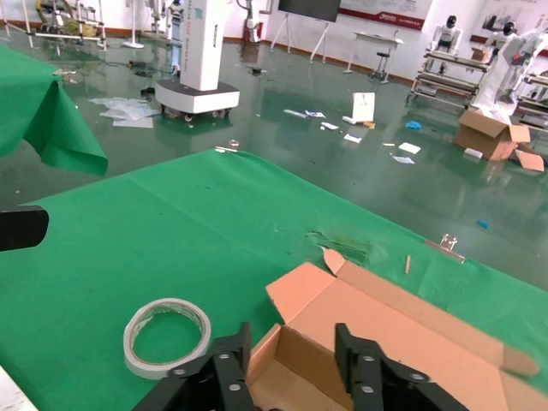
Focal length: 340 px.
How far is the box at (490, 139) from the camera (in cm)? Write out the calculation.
Real span ≈ 40.8 cm
Edges: (486, 157), (497, 119)
Apparent span = √((497 − 486)² + (157 − 119)²) = 40 px
Depth = focal length × real span / apparent span = 340 × 40.8 / 40 = 346.8 cm
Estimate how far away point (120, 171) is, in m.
2.109
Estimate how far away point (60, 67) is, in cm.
365.0
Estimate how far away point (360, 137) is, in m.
3.611
